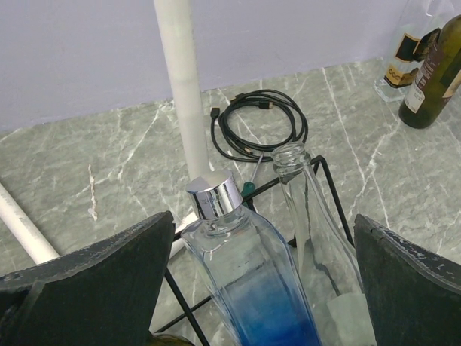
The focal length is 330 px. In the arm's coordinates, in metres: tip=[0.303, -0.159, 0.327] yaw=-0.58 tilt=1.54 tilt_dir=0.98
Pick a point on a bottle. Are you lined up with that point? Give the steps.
Bottle: at (238, 246)
Going straight down, the gripper lands at: (251, 291)
Error right in the image ~ -0.012 m
Error up in the image ~ 0.022 m
Image right, in the arm's axes = (cos(yaw), sin(yaw)) = (cos(-0.58), sin(-0.58)) = (0.836, -0.548)
Image up, in the arm's axes = (-sin(yaw), cos(yaw)) = (0.548, 0.836)
Move = error right * image right + error up * image up = -0.012 * (0.836, -0.548) + 0.022 * (0.548, 0.836) = (0.002, 0.025) m
Target = tip + move = (0.303, -0.159) + (0.002, 0.025) = (0.305, -0.134) m
Distance to move = sqrt(0.002**2 + 0.025**2) = 0.025 m
Lined up (within 0.02 m)? 0.025 >= 0.02, so no
